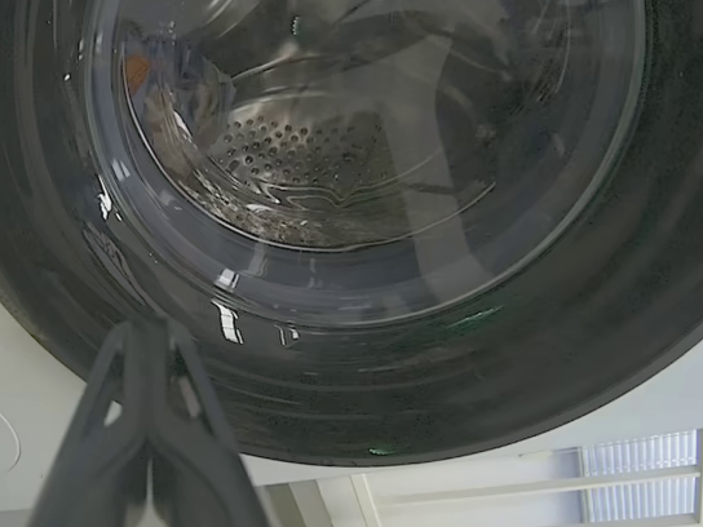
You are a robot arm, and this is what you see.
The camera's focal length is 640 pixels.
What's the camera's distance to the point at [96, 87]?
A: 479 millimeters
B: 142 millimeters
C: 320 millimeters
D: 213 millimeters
C

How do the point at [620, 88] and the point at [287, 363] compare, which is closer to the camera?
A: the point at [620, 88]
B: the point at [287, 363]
A

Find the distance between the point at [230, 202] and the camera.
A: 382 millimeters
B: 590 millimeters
A

